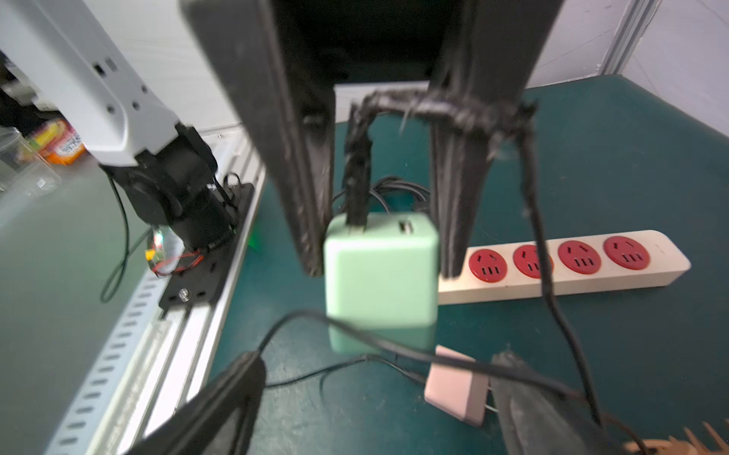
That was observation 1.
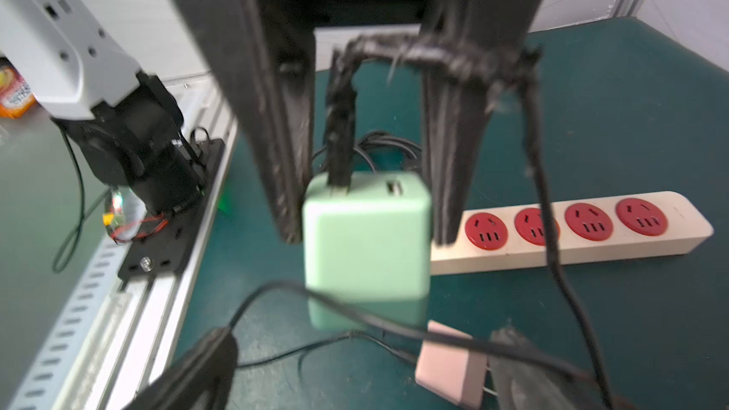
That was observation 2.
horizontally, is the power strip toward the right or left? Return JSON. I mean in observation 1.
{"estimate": "right"}

